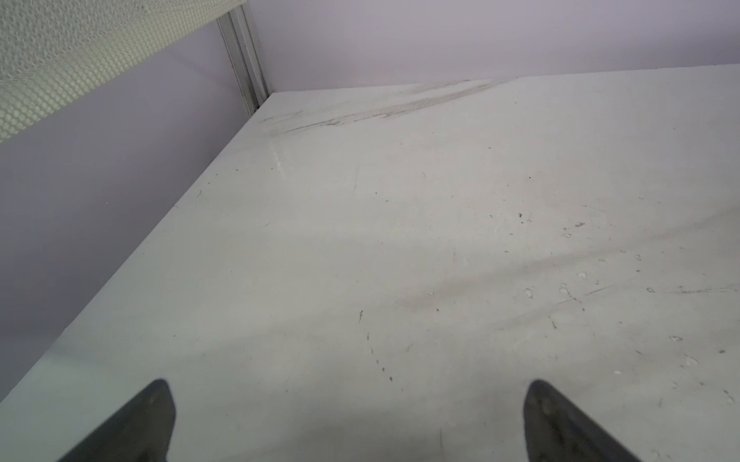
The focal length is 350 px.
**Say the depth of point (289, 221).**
Roughly 280 mm.

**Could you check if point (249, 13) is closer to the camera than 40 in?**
yes

